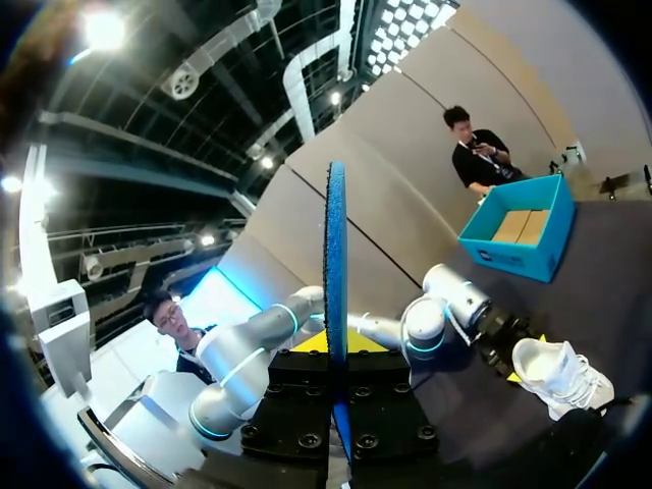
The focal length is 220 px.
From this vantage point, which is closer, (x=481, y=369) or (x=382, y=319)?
(x=481, y=369)

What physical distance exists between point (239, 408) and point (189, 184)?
5.72 metres

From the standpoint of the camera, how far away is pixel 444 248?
6.112 feet

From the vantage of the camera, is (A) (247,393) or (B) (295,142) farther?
(B) (295,142)

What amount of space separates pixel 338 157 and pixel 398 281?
1.16 metres

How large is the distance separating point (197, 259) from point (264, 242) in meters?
5.22

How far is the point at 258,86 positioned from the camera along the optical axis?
3.57 metres

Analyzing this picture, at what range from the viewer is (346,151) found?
1695 mm

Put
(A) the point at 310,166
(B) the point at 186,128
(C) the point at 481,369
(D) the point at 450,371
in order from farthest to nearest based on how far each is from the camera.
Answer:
(B) the point at 186,128 > (A) the point at 310,166 > (D) the point at 450,371 > (C) the point at 481,369

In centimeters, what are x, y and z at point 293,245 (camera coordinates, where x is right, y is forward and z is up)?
(-41.1, 186.6, 4.9)

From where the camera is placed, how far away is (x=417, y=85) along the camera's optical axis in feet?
4.71

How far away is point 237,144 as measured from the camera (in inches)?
187.37

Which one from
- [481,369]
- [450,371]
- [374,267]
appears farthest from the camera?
[374,267]

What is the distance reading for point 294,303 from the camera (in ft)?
1.92

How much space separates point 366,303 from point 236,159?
548.6cm

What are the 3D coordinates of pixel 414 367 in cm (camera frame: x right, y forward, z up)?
(24.8, 61.8, -39.4)

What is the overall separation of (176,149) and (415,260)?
508.2 cm

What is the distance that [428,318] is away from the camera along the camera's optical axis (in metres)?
0.46

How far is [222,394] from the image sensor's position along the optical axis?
29.3 centimetres

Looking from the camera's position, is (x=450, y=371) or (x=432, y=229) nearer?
(x=450, y=371)

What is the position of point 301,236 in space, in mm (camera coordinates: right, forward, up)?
(-337, 1813, 117)

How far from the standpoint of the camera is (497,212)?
70.5 cm

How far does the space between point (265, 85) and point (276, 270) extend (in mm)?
4552
